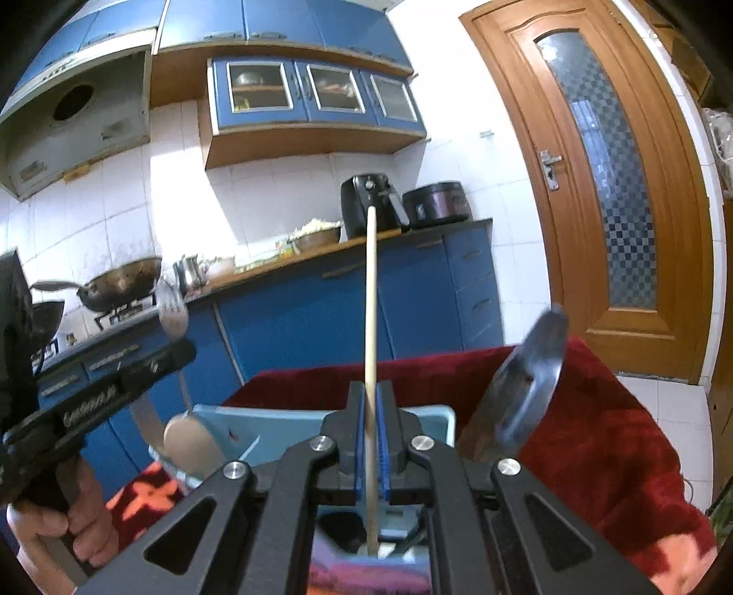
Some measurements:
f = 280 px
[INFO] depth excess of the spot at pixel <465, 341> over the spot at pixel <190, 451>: 1065 millimeters
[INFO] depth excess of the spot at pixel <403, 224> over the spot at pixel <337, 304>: 252 millimeters
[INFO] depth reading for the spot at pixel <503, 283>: 1314 millimeters
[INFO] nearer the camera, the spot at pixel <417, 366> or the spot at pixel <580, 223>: The spot at pixel <417, 366>
